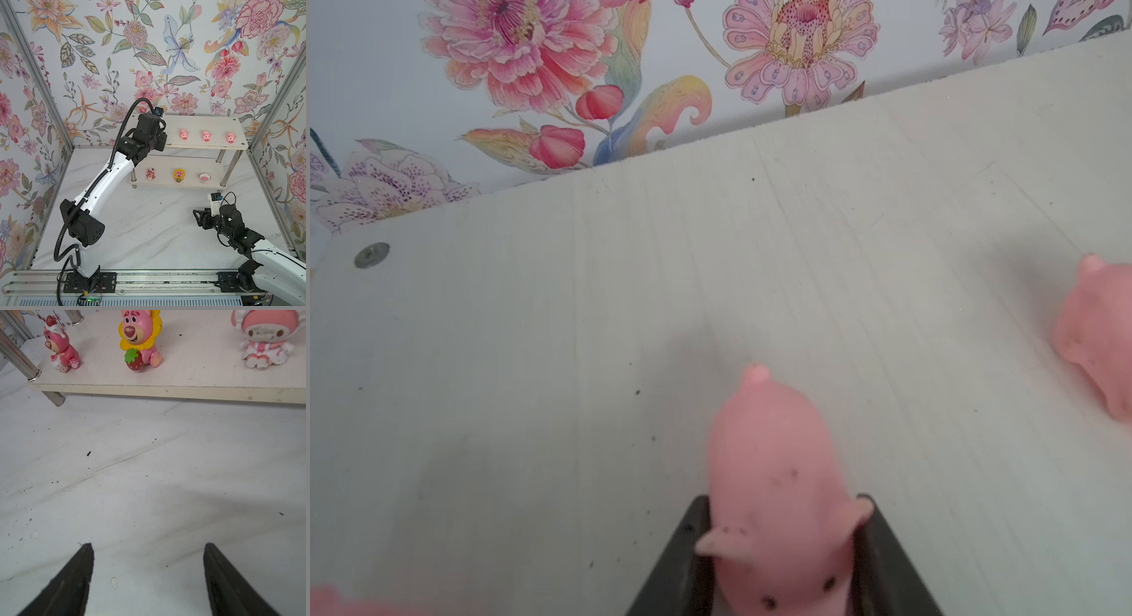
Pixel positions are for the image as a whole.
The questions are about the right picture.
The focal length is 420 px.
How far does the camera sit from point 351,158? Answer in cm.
34.6 cm
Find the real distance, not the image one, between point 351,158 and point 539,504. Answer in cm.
35.1 cm
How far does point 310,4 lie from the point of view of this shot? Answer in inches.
10.9 in
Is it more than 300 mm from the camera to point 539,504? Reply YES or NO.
NO
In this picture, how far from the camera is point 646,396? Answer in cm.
12.9 cm
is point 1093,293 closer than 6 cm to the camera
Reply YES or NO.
NO
